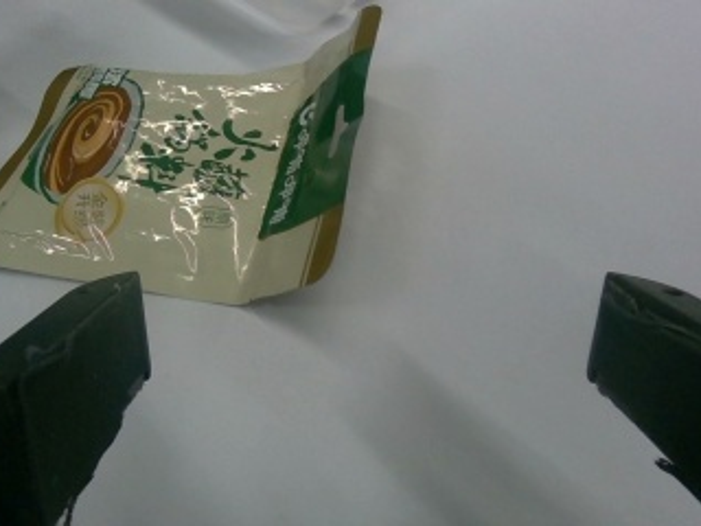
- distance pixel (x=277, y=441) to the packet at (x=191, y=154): 12.6cm.
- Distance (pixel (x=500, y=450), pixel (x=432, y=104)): 15.1cm.
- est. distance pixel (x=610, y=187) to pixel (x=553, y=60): 8.0cm.
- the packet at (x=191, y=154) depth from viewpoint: 20.3cm.
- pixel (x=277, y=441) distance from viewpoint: 14.6cm.
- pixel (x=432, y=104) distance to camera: 22.1cm.
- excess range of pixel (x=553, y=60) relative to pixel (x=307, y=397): 7.7cm.
